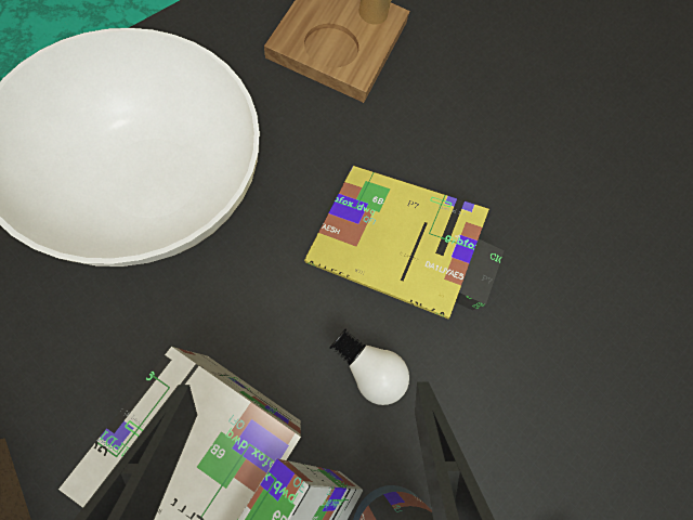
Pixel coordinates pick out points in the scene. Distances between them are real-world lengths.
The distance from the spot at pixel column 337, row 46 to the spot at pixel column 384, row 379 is 27 centimetres.
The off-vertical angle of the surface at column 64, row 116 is 38 degrees.
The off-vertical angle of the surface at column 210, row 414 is 90 degrees.
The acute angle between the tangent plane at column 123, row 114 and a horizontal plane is 35 degrees.
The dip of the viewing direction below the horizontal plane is 72 degrees.
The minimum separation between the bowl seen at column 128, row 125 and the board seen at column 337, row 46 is 7 centimetres.
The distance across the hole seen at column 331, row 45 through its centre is 5 centimetres.
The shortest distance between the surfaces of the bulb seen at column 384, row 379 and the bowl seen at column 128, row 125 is 10 centimetres.
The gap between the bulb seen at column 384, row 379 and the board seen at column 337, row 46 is 19 centimetres.
